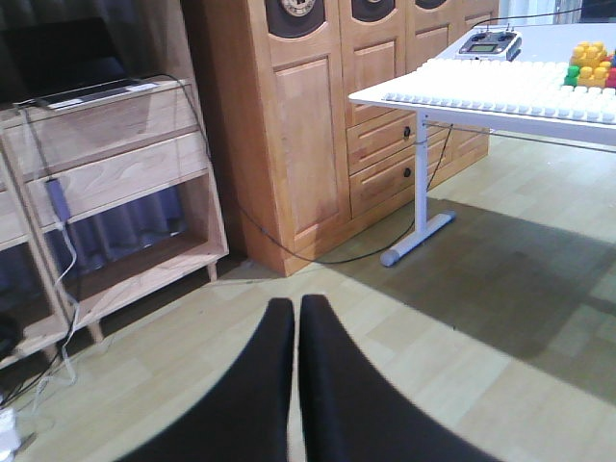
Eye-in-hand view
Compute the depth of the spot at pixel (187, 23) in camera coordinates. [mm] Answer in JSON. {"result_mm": 1628}
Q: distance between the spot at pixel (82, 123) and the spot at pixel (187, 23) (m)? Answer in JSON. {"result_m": 0.535}
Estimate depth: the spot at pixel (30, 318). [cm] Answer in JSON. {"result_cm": 155.5}
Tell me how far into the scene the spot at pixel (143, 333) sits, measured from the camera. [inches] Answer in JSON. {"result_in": 63.5}
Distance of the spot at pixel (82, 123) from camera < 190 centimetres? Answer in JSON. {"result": true}
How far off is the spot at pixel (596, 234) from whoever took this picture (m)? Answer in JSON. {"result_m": 1.865}
